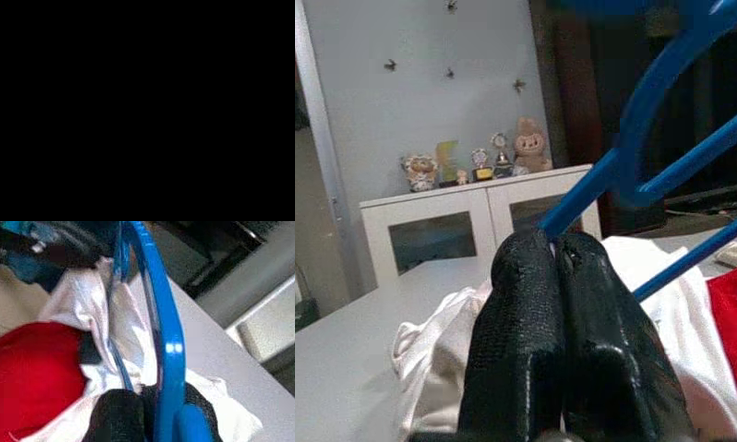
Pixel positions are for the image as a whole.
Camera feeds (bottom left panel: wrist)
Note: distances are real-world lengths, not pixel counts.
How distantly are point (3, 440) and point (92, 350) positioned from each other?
0.116m

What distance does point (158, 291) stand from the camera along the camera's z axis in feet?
0.248

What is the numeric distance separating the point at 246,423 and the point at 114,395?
1.576 feet

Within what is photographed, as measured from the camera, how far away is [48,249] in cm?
30.0

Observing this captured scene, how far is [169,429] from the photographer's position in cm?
6.3

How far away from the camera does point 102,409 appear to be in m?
0.078

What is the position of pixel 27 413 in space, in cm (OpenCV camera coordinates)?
(-11.2, 7.5, 34.1)

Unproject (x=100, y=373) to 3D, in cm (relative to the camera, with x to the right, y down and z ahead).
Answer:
(-4.5, 4.0, 35.8)

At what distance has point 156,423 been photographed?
0.065 metres

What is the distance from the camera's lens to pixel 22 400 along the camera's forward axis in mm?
346

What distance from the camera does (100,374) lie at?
357mm

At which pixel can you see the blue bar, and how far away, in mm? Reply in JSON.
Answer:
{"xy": [167, 378], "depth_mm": 64}

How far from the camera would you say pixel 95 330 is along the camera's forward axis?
1.146 feet
